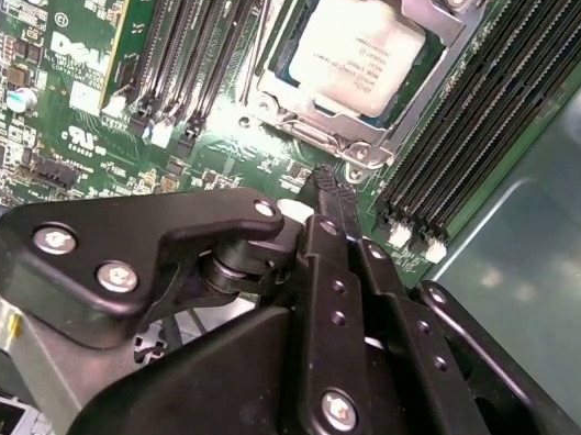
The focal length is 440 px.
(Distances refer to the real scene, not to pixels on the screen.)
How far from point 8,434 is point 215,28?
0.667ft

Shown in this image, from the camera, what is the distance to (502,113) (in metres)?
0.186

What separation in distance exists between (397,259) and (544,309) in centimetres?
8.3

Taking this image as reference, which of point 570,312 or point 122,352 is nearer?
point 122,352

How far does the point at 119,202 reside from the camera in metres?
0.088

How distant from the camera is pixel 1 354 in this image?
74mm

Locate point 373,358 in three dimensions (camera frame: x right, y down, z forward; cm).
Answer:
(1.7, 2.9, 8.8)

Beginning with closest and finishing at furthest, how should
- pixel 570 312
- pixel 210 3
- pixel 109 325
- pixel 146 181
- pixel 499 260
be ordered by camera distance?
pixel 109 325 → pixel 570 312 → pixel 210 3 → pixel 499 260 → pixel 146 181

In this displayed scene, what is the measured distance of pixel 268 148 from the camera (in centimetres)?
20.0

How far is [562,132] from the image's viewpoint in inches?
7.18

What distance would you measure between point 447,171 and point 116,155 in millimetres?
153

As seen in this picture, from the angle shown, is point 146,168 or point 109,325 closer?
point 109,325

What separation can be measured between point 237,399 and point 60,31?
17.4cm

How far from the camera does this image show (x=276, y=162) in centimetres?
20.3

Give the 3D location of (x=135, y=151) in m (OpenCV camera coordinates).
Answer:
(-0.072, -0.031, 0.203)

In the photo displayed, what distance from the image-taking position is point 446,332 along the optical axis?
0.108 metres

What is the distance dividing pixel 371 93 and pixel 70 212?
0.133 meters

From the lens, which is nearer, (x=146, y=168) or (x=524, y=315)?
(x=524, y=315)

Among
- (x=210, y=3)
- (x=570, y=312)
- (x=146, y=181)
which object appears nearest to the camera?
(x=570, y=312)

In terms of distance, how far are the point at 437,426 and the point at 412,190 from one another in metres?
0.147

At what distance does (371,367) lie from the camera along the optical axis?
0.085 m

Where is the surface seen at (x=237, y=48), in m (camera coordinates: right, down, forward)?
(-0.021, -0.067, 0.176)

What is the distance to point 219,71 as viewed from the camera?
7.10 inches
